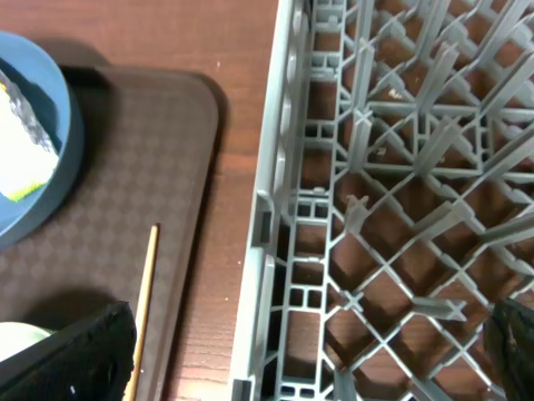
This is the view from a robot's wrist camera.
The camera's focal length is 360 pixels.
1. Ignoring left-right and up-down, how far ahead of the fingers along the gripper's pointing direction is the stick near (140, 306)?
15.0 centimeters
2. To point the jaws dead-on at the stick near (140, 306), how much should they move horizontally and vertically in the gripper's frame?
13.1 centimeters to the left; 12.4 centimeters down
